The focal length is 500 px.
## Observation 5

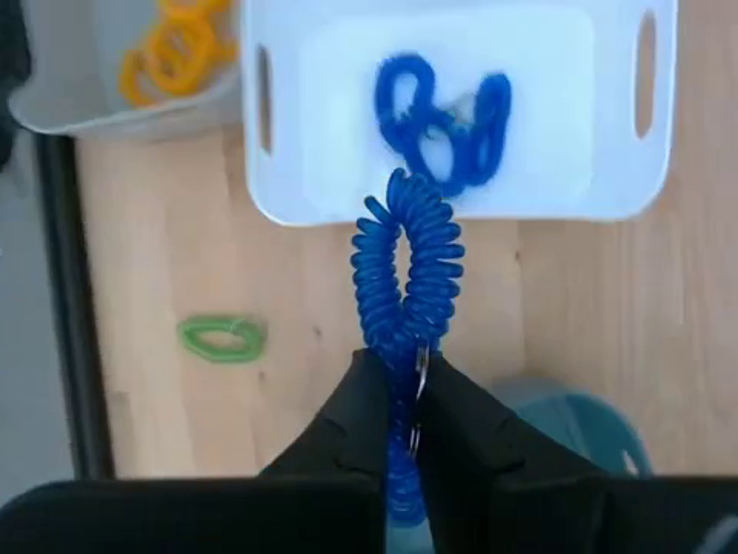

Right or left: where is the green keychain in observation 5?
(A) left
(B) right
A
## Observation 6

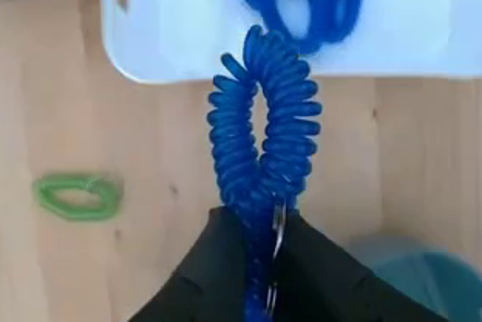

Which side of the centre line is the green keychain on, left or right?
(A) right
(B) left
B
